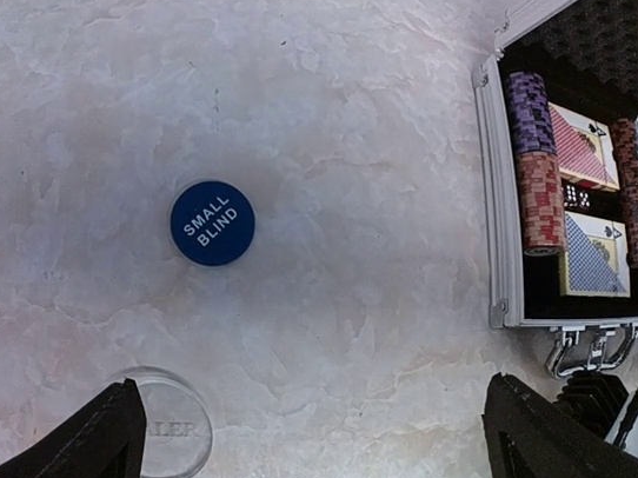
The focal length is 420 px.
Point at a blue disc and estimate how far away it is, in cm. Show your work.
Pixel: (213, 221)
Endpoints: (213, 181), (213, 265)
Size in the image = 265 - 181 = 84 px
Real size ≈ 4.8 cm
Depth = focal length × real size / size in the image = 420 × 4.8 / 84 = 24.0 cm
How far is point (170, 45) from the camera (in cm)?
26.1
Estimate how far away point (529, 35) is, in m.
0.272
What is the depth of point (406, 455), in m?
0.218
